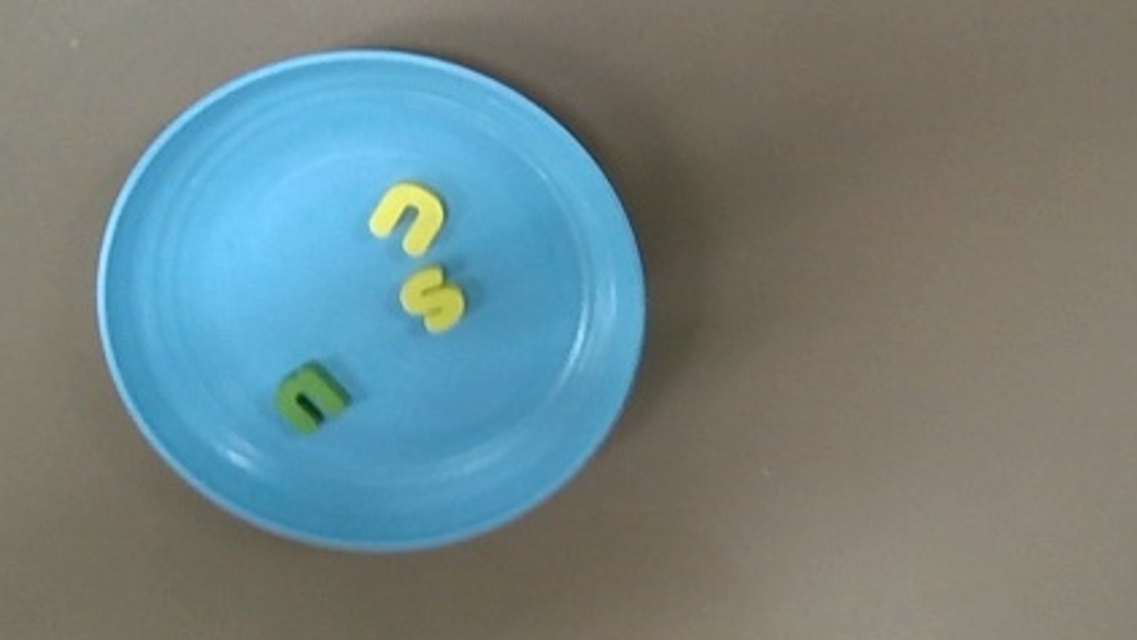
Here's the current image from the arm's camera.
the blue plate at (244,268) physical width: 20cm
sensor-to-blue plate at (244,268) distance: 39cm
